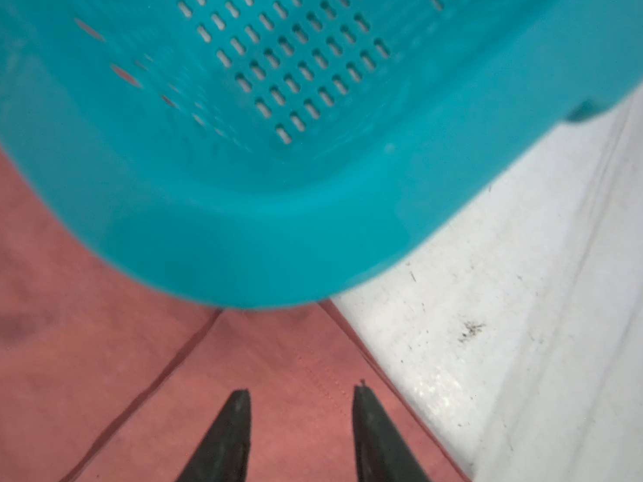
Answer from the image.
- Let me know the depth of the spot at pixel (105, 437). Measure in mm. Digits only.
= 128
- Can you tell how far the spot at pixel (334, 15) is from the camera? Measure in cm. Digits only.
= 14.8
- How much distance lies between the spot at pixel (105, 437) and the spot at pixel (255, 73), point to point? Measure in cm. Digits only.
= 17.7
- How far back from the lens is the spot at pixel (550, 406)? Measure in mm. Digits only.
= 151
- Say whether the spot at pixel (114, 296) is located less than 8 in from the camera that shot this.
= Yes.
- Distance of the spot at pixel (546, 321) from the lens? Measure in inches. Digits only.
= 6.0
